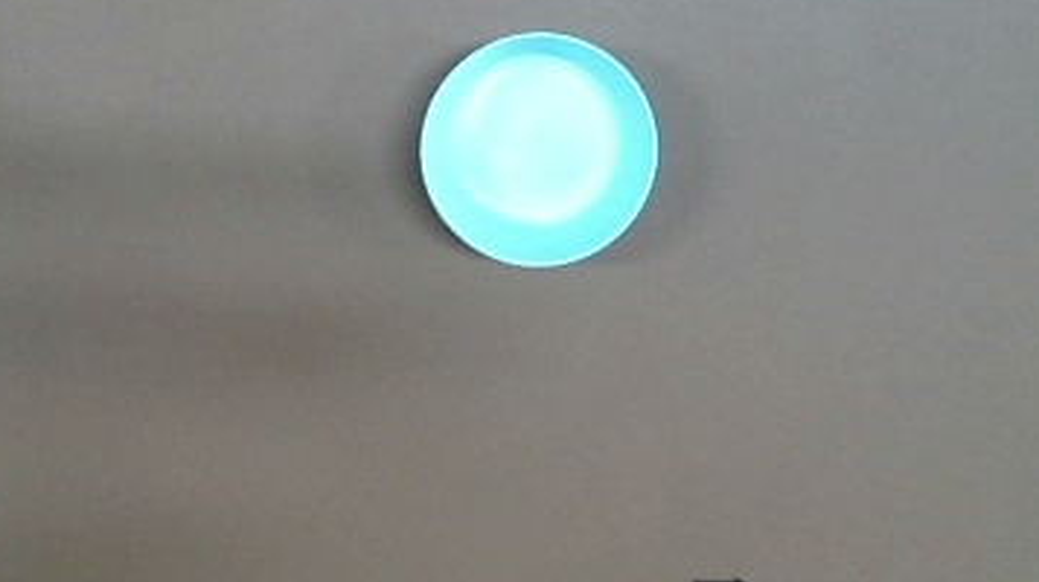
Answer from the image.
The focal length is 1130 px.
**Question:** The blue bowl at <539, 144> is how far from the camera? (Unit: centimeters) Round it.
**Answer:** 60

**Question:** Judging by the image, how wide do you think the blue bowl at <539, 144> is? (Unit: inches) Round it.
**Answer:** 5

